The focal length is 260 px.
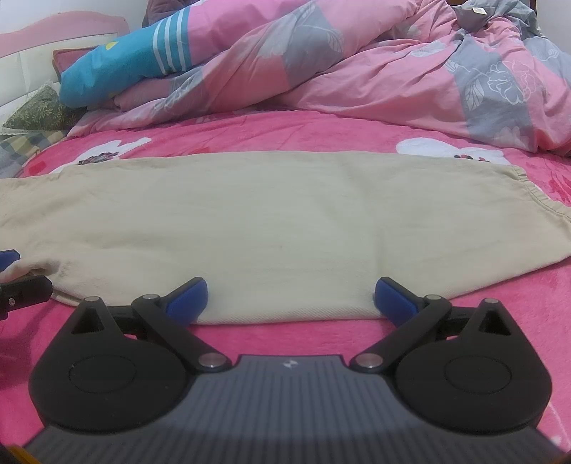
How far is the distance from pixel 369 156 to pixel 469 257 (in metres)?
0.17

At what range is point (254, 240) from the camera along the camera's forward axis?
18.3 cm

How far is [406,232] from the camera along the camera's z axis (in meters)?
0.18

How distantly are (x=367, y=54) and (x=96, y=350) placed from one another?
1.916 ft

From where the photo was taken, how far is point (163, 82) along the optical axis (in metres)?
0.47

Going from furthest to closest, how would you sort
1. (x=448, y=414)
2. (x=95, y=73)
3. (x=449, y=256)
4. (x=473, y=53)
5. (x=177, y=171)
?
(x=95, y=73), (x=473, y=53), (x=177, y=171), (x=449, y=256), (x=448, y=414)

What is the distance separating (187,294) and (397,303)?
8.7 cm

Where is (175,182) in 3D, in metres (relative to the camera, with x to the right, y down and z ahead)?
(-0.120, -0.038, 0.259)

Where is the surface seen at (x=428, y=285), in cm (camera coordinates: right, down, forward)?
(8.2, 3.9, 14.1)

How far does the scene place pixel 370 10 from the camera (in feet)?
1.41

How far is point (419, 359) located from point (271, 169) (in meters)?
0.24

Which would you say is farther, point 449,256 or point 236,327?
point 449,256

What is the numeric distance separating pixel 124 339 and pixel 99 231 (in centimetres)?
17.9

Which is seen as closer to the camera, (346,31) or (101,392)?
(101,392)

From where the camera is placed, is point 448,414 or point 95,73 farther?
point 95,73

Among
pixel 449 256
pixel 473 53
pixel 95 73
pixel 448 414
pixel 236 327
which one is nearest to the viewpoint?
pixel 448 414

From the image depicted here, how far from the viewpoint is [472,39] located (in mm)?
414

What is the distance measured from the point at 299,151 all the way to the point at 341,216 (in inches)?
6.07

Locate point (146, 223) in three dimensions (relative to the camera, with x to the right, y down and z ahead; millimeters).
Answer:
(-118, 4, 198)

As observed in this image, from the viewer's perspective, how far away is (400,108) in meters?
0.39

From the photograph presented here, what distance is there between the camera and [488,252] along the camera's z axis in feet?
0.51

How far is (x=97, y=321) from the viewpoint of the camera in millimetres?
66

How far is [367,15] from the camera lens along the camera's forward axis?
0.43 m
